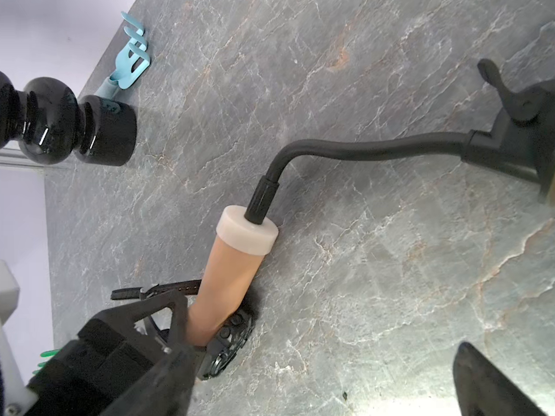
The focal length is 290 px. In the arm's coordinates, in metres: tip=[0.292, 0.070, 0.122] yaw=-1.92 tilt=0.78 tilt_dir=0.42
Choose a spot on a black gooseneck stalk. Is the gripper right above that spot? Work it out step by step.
Black gooseneck stalk: pixel (375, 149)
Spot straight below the gripper: (421, 292)
Error right in the picture ≈ -0.025 m
Error up in the picture ≈ 0.088 m
Picture right, in the arm's axes = (cos(yaw), sin(yaw)) = (cos(-1.92), sin(-1.92)) = (-0.342, -0.940)
Picture up, in the arm's axes = (-sin(yaw), cos(yaw)) = (0.940, -0.342)
Move = error right × picture right + error up × picture up = -0.025 × (-0.342, -0.940) + 0.088 × (0.940, -0.342) = (0.091, -0.007) m
Goal = tip + move = (0.292, 0.070) + (0.091, -0.007) = (0.383, 0.063) m
Distance to move = √(0.091² + (-0.007)²) = 0.091 m
Lined up (within 0.02 m)? 0.091 ≥ 0.02, so no
